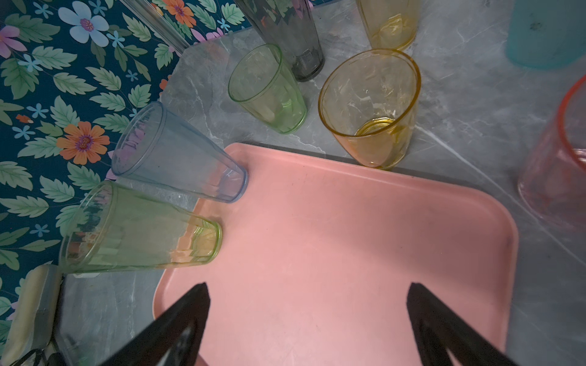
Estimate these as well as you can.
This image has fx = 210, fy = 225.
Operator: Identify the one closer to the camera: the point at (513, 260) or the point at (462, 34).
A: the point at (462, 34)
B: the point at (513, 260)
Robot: B
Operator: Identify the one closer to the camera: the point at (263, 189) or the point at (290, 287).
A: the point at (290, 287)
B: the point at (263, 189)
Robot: A
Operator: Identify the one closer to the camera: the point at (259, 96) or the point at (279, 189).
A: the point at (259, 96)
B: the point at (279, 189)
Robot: A
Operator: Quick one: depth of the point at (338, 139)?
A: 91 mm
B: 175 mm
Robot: B
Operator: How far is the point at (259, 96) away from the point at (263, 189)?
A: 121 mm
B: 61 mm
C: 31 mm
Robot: A
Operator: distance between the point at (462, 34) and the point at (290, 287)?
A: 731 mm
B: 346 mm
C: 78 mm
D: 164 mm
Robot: B
